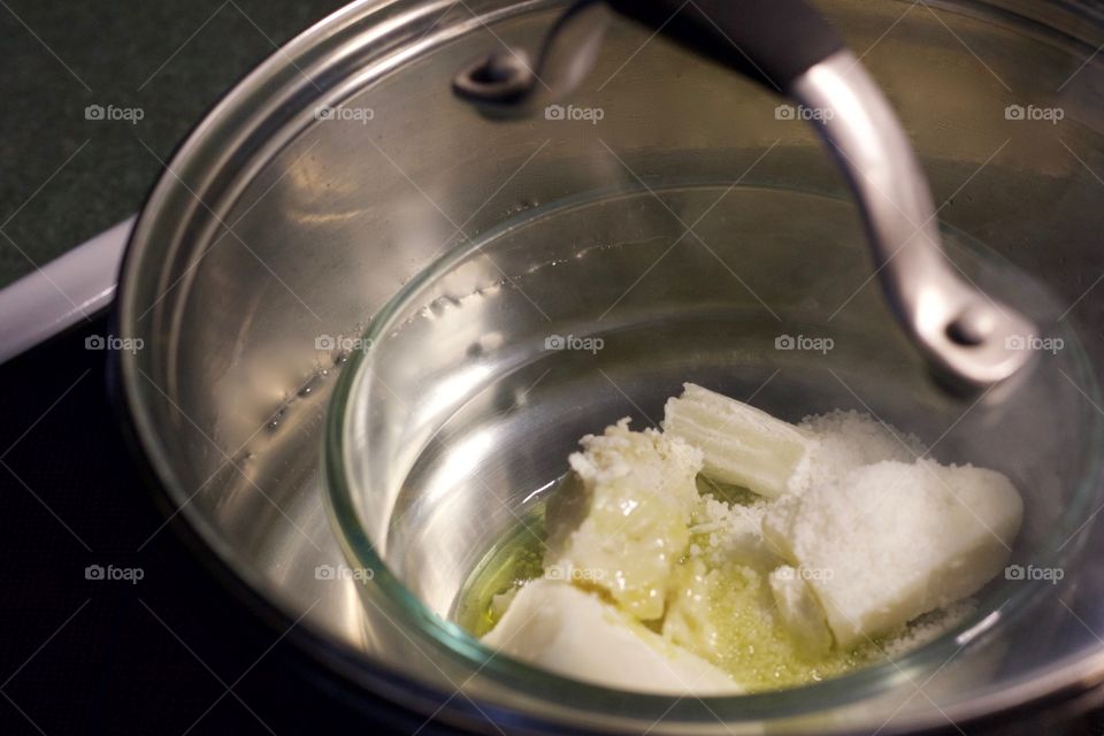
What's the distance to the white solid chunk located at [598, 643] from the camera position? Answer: 30.9 centimeters
